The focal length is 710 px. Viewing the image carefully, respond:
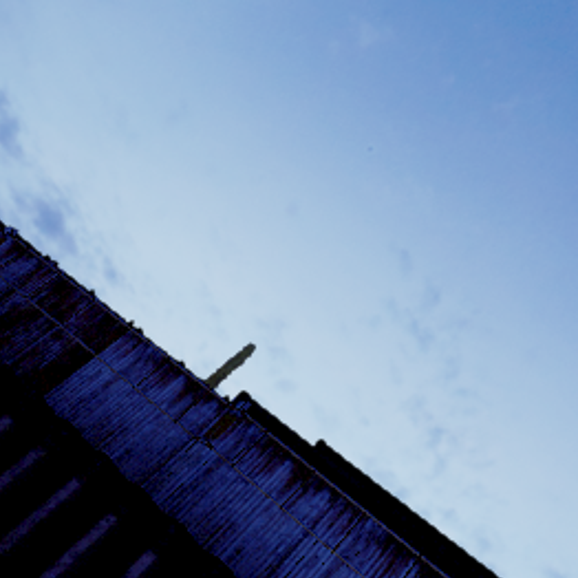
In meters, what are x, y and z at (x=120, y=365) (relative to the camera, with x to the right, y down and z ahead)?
(-2.46, 1.14, 10.11)

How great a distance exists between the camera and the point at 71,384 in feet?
32.3

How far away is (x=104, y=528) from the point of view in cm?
603

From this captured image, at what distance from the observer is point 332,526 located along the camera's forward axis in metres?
8.75

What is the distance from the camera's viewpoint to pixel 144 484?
8911 millimetres

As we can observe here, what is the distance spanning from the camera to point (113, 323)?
34.7ft

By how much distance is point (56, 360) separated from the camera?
10058mm

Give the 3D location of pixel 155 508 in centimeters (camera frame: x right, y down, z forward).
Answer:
(-123, 203, 631)

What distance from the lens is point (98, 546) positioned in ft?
19.6

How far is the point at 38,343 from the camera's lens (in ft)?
33.6

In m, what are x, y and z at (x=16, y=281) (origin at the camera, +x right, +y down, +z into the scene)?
(-4.32, -0.09, 11.01)

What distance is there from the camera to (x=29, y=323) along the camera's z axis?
34.4ft
